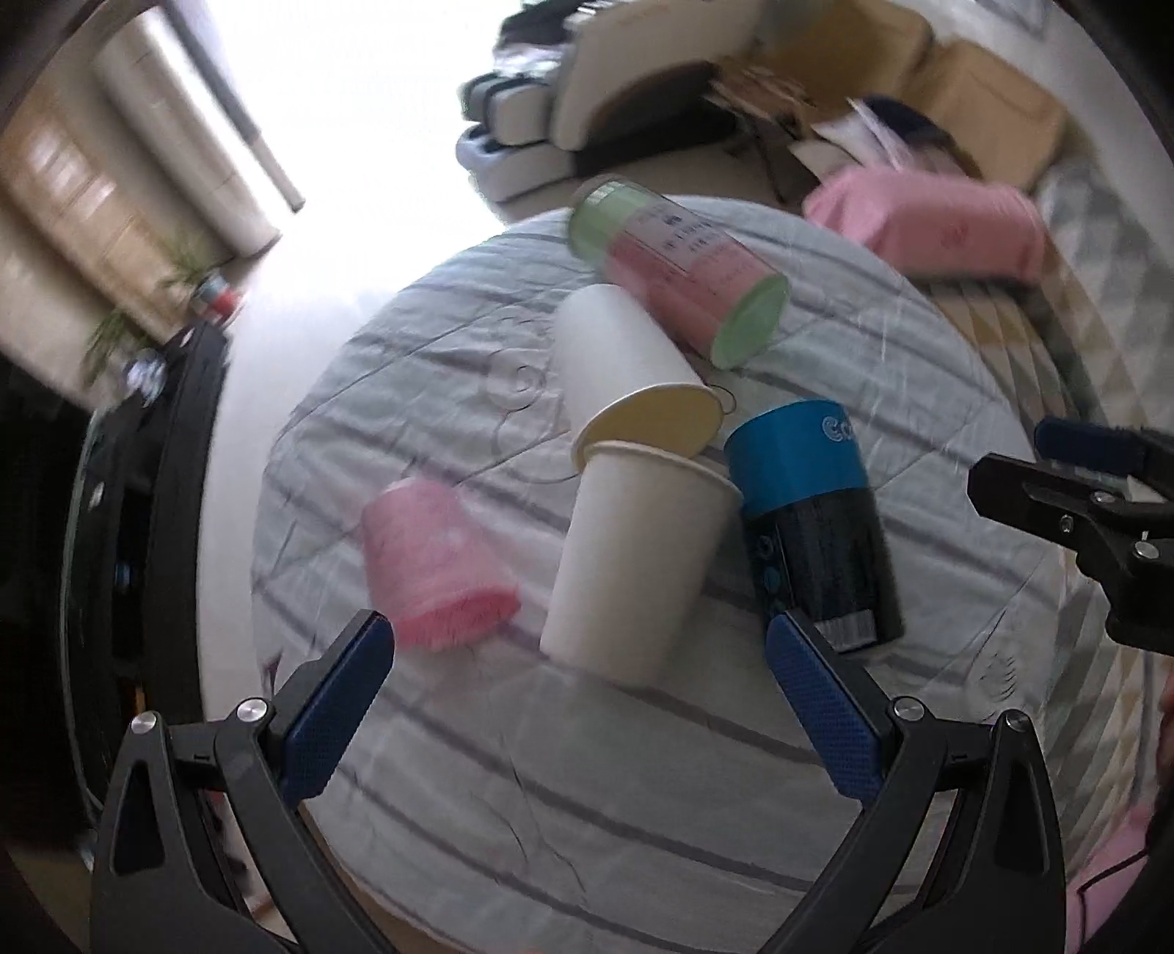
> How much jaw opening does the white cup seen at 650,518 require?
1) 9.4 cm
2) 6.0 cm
2
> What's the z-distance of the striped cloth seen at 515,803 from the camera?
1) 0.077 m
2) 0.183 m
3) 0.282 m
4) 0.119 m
2
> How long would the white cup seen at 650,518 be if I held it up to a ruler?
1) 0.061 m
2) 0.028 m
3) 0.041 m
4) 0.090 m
4
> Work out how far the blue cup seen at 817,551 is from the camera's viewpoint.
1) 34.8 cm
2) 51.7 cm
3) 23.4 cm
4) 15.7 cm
4
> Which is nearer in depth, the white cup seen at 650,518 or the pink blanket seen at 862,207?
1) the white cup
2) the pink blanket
1
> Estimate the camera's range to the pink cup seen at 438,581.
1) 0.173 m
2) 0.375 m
1
